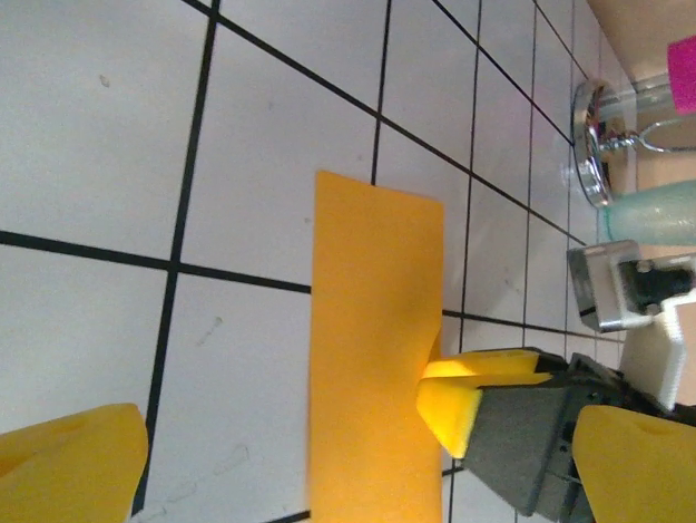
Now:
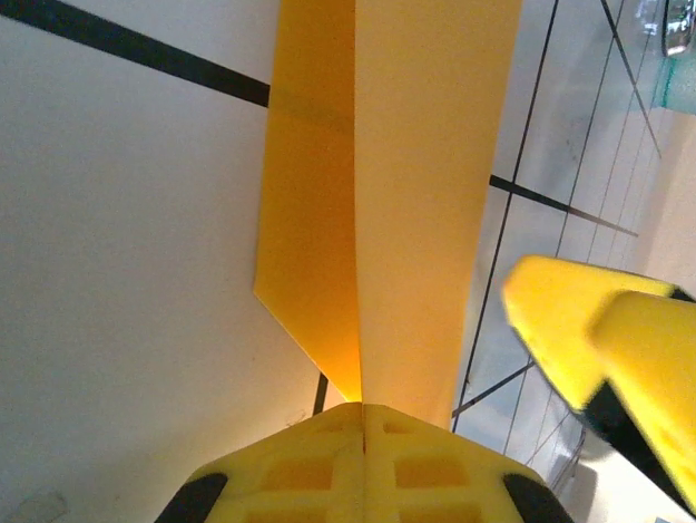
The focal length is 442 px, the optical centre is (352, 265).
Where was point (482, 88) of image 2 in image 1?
[425, 266]
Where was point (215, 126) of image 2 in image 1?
[299, 305]
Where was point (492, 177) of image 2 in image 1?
[444, 311]
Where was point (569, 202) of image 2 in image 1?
[523, 321]
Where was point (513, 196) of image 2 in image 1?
[465, 325]
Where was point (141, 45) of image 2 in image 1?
[277, 283]
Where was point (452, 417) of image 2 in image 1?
[448, 475]
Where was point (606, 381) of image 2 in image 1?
hidden
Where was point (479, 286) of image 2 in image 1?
hidden
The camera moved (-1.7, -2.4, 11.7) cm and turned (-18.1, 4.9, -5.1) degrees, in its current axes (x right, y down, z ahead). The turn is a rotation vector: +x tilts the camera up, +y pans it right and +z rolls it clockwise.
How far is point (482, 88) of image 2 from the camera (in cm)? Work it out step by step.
Match in image 1: (425, 266)
Lens distortion: small
With the camera's turn undone = (425, 266) rotated by (18.1, -4.9, 5.1) degrees = (395, 128)
Disparity in x = 395 - 482 = -87 px
Pixels from centre = 395 - 352 = 43 px
Depth = (focal length * move right - pixels from centre * move ahead) / disparity = (442 * (-1.7) - 43 * 11.7) / (-87) = (-751.4 - 503.1) / (-87) = -1254.5 / (-87) = 14.4 cm
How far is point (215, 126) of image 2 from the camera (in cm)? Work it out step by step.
Match in image 1: (299, 305)
Lens distortion: small
With the camera's turn undone = (299, 305) rotated by (18.1, -4.9, 5.1) degrees = (261, 156)
Disparity in x = 261 - 215 = 46 px
Pixels from centre = 261 - 352 = -91 px
Depth = (focal length * move right - pixels from centre * move ahead) / disparity = (442 * (-1.7) - (-91) * 11.7) / 46 = (-751.4 - (-1064.7)) / 46 = 313.3 / 46 = 6.8 cm
